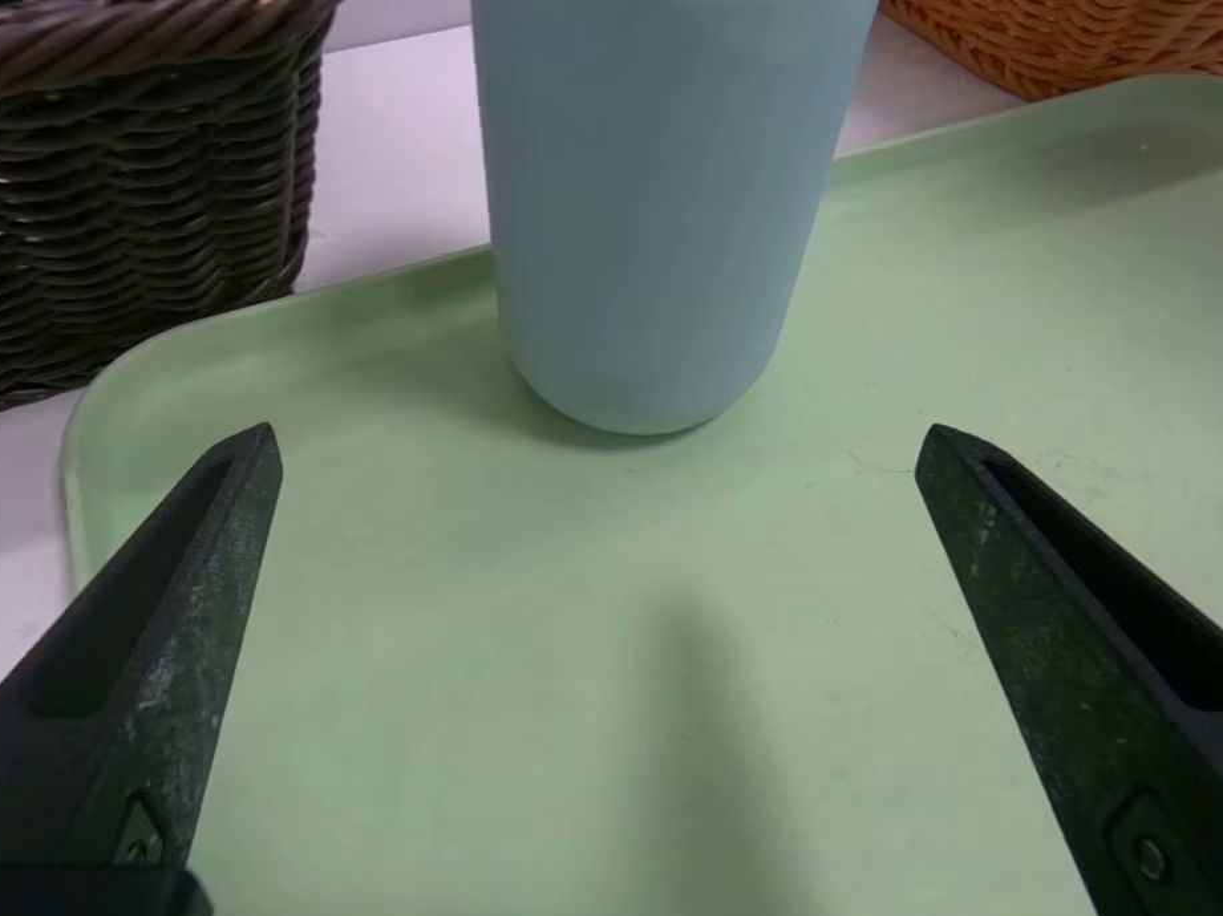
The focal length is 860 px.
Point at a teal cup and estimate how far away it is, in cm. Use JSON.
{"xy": [659, 201], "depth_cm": 14.7}
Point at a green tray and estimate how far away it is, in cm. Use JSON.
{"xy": [1077, 331], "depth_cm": 23.0}
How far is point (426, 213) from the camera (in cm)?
28.3
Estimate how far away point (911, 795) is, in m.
0.157
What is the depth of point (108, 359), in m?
0.227
